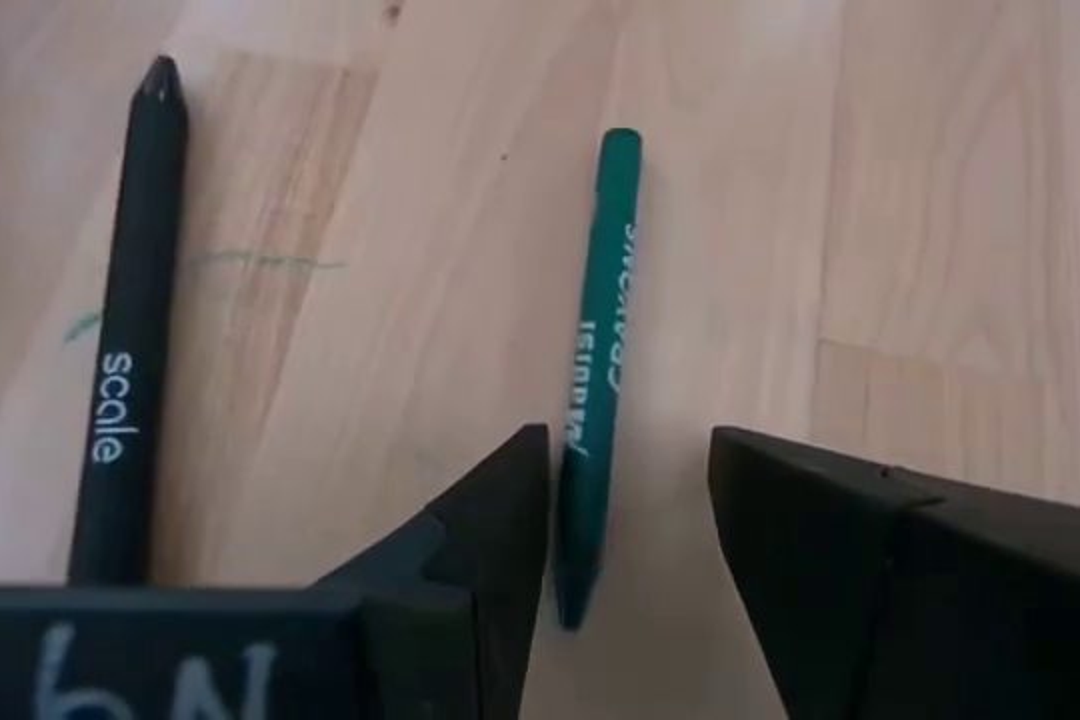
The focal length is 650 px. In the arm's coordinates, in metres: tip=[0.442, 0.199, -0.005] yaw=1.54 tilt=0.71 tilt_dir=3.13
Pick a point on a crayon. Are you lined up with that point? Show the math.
Crayon: at (595, 351)
Spot straight below the gripper: (631, 475)
Error right in the image ≈ -0.006 m
Error up in the image ≈ 0.020 m
Image right, in the arm's axes = (cos(yaw), sin(yaw)) = (cos(1.54), sin(1.54)) = (0.031, 1.000)
Image up, in the arm's axes = (-sin(yaw), cos(yaw)) = (-1.000, 0.031)
Move = error right · image right + error up · image up = -0.006 · (0.031, 1.000) + 0.020 · (-1.000, 0.031) = (-0.020, -0.005) m
Goal = tip + move = (0.442, 0.199) + (-0.020, -0.005) = (0.422, 0.194) m
Distance to move = √((-0.020)² + (-0.005)²) = 0.021 m
Lined up (within 0.02 m)? 0.021 ≥ 0.02, so no
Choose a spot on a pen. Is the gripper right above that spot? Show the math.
Pen: at (129, 319)
Spot straight below the gripper: (631, 475)
Error right in the image ≈ -0.088 m
Error up in the image ≈ 0.026 m
Image right, in the arm's axes = (cos(yaw), sin(yaw)) = (cos(1.54), sin(1.54)) = (0.031, 1.000)
Image up, in the arm's axes = (-sin(yaw), cos(yaw)) = (-1.000, 0.031)
Move = error right · image right + error up · image up = -0.088 · (0.031, 1.000) + 0.026 · (-1.000, 0.031) = (-0.029, -0.087) m
Goal = tip + move = (0.442, 0.199) + (-0.029, -0.087) = (0.413, 0.112) m
Distance to move = √((-0.029)² + (-0.087)²) = 0.092 m
Lined up (within 0.02 m)? 0.092 ≥ 0.02, so no
